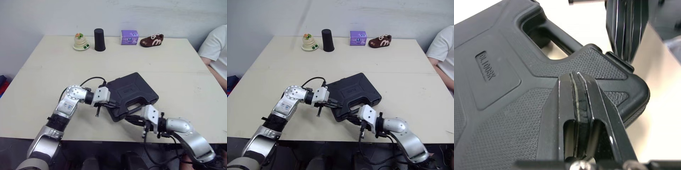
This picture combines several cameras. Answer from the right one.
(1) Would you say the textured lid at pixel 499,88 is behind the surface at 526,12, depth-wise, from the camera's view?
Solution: No.
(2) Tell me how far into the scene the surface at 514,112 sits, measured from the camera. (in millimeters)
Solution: Approx. 108 mm.
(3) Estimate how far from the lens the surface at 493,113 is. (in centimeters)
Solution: Approx. 11.2 cm.
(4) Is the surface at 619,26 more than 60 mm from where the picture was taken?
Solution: Yes.
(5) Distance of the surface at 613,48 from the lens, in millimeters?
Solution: Approx. 130 mm.
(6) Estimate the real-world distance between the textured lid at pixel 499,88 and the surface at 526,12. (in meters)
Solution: Approx. 0.105 m.
